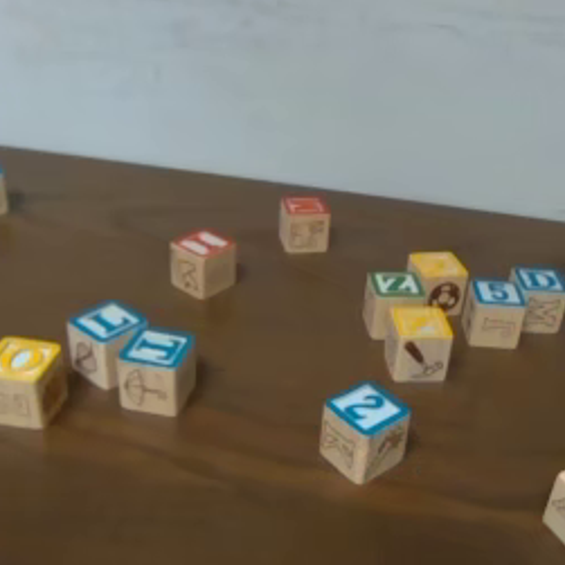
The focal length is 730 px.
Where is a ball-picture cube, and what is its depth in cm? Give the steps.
Location: (156, 356)
Edges: (152, 411), (161, 329)
Span in the image = √((161 − 152)² + (411 − 329)²) = 82 px
Actual span ≈ 4.1 cm
Depth = focal length × actual span ÷ span in the image = 730 × 4.1 ÷ 82 = 36.5 cm
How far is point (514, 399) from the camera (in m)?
0.401
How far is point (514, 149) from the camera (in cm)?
56.6
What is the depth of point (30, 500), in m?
0.311
